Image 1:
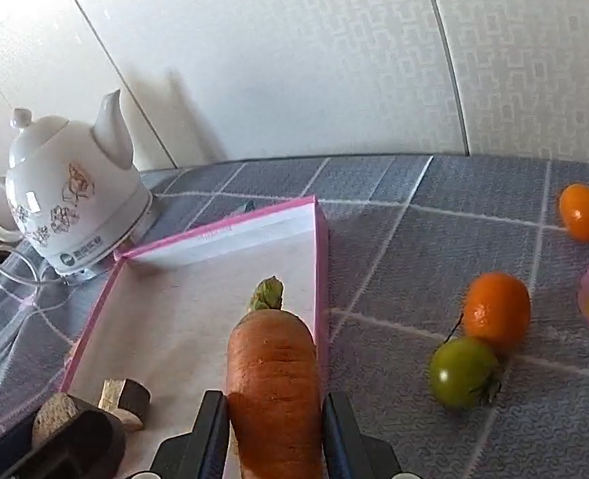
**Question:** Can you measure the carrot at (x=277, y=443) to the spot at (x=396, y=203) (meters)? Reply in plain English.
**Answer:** Around 0.244m, point to point.

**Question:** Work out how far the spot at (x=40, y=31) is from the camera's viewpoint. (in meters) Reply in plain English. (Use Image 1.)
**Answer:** It's roughly 0.482m from the lens.

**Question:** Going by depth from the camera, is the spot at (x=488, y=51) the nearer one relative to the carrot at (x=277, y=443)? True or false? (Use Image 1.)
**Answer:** False

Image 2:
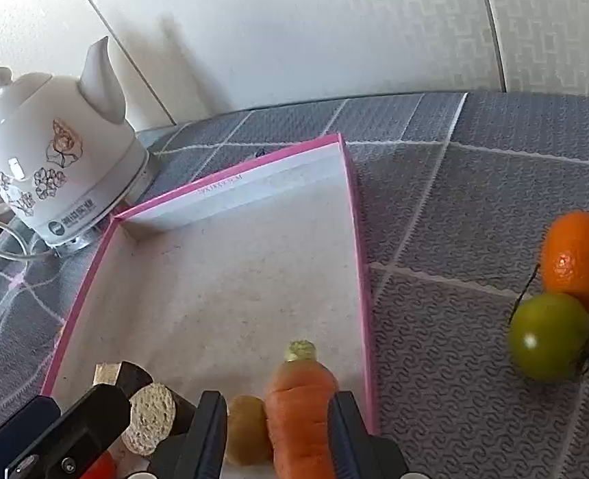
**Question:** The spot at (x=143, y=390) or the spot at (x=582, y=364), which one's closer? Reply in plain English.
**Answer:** The spot at (x=582, y=364) sits closer.

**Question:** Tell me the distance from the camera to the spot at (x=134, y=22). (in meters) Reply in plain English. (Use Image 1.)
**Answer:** The depth is 0.411m.

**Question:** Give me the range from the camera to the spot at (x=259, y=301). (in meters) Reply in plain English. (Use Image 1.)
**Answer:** Close to 0.142m.

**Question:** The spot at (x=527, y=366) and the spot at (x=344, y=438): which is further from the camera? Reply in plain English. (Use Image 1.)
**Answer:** Farther: the spot at (x=527, y=366)

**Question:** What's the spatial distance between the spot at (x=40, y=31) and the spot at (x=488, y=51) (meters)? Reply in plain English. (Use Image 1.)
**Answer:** About 0.577m, straight-line.

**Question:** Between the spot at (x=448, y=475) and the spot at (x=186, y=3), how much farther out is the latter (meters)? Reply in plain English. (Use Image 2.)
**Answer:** by 0.225m

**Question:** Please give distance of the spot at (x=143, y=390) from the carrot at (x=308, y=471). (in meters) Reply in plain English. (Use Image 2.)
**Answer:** roughly 0.090m

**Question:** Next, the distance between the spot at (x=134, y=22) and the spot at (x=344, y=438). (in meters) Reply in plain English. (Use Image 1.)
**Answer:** ~0.477m

